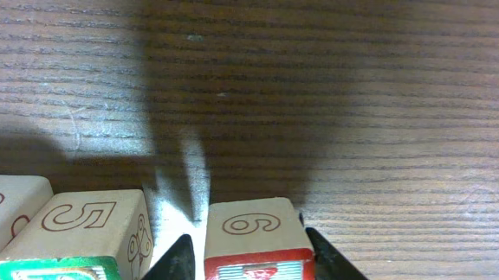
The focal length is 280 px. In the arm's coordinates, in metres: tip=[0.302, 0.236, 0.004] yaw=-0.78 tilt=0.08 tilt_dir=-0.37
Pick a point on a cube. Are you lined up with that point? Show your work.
Cube: at (259, 253)
Where the gripper would land: (241, 257)
Gap right in the picture: about 0.004 m
Gap up in the picture: about 0.015 m
Picture right, in the arm's axes = (cos(yaw), sin(yaw)) = (cos(-0.78), sin(-0.78)) = (0.711, -0.703)
Picture up, in the arm's axes = (-sin(yaw), cos(yaw)) = (0.703, 0.711)
Move = gap right * picture right + gap up * picture up = 0.004 * (0.711, -0.703) + 0.015 * (0.703, 0.711) = (0.013, 0.008) m
New position = tip + move = (0.302, 0.236) + (0.013, 0.008) = (0.315, 0.244) m
Distance to move = sqrt(0.013^2 + 0.008^2) = 0.015 m
Lined up (within 0.02 m)? 0.015 < 0.02, so yes
